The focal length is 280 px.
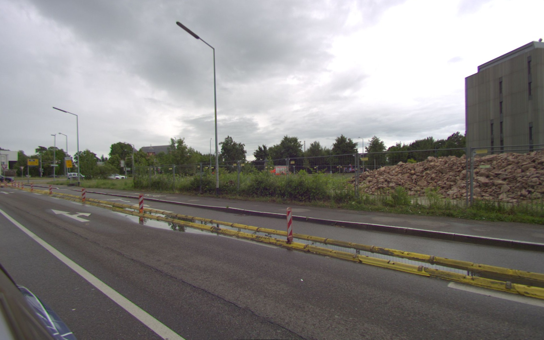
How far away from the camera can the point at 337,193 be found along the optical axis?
11.2 metres

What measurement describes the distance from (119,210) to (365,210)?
9705 mm

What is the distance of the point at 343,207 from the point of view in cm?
1045

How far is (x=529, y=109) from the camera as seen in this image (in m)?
55.1

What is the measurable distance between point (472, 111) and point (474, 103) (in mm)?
1839

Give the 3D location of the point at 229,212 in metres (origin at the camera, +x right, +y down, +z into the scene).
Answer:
(-1.57, 1.71, 11.47)

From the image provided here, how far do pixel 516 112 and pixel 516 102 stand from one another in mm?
1859

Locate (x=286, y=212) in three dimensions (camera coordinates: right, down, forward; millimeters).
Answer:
(675, 1550, 10484)

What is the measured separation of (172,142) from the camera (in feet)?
106

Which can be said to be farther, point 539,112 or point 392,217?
point 539,112

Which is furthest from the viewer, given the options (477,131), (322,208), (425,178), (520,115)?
(477,131)

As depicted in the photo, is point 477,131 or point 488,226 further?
point 477,131

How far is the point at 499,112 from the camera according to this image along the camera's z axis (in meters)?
61.2

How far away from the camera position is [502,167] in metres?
14.0

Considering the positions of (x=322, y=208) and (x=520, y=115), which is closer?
(x=322, y=208)

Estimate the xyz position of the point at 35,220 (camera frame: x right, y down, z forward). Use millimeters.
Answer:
(-7802, 1692, 9486)

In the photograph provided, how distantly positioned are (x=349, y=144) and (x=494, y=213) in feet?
220

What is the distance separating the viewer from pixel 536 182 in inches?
449

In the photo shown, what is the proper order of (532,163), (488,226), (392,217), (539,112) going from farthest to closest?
(539,112), (532,163), (392,217), (488,226)

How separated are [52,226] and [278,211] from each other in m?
7.14

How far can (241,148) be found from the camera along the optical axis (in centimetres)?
7183

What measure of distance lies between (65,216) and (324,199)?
9833mm

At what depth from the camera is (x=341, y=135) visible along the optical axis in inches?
2891
